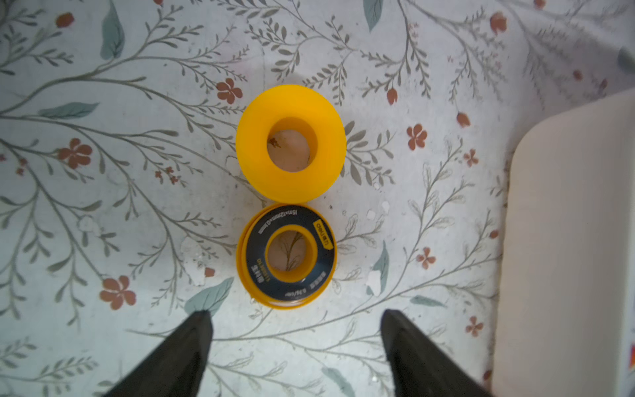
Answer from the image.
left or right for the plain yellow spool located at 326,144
right
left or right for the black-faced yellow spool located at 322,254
right
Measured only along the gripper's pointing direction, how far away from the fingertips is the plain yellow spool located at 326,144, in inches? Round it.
2 inches
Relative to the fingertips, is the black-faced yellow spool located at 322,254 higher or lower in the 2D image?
higher
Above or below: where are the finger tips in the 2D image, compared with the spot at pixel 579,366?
above
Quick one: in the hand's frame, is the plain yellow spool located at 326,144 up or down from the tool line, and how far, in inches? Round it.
up 2 inches
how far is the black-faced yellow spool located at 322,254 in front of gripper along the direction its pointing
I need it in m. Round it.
0.04 metres
